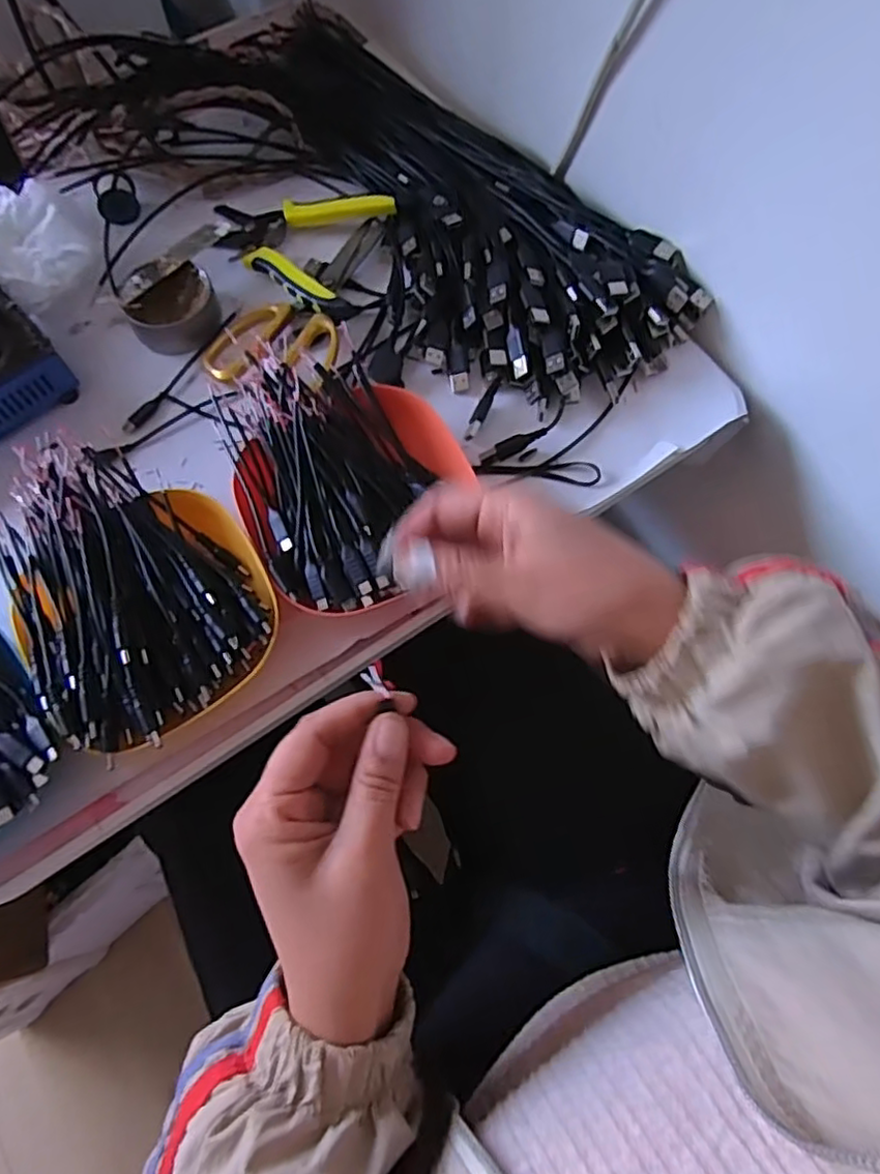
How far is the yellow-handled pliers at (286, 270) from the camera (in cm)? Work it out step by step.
Edges: (214, 212), (394, 199)
True size across the line of sight ≈ 13.5 cm
Size in the image = √((394 − 214)² + (212 − 199)²) = 180 px
Focal length ≈ 670 px
Depth = focal length × true size / size in the image = 670 × 13.5 / 180 = 50.2 cm
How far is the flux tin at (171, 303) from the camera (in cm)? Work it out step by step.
Edges: (135, 334), (212, 284)
True size across the line of sight ≈ 6.6 cm
Size in the image = √((212 − 135)² + (334 − 284)²) = 92 px
Depth = focal length × true size / size in the image = 670 × 6.6 / 92 = 48.1 cm
